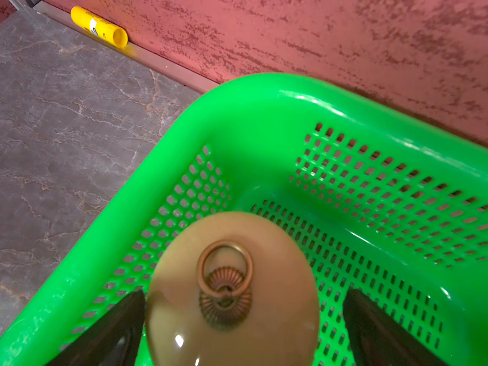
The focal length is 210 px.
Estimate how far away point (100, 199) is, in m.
0.222
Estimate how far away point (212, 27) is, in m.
0.224
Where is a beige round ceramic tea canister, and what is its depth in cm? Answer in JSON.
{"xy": [232, 300], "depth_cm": 8.5}
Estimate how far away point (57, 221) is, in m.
0.216
